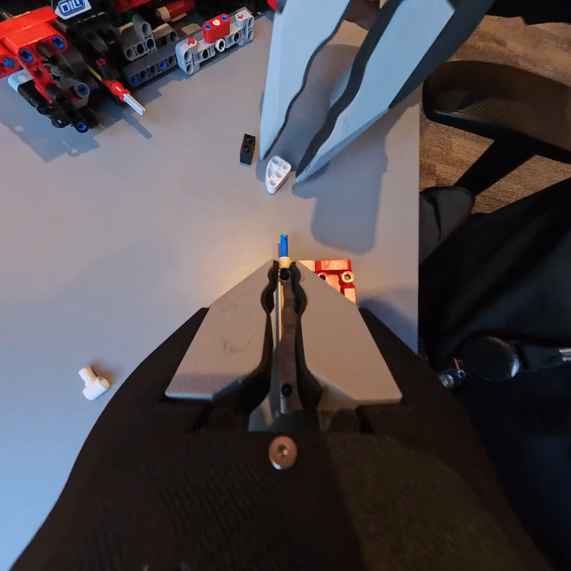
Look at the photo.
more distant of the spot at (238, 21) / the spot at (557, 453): the spot at (238, 21)
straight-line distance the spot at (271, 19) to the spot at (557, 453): 379 mm
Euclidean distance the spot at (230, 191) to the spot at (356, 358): 140 mm
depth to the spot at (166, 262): 147 mm
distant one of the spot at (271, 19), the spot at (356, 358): the spot at (271, 19)
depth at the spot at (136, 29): 153 mm
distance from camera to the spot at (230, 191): 165 mm
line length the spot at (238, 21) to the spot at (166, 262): 191 mm
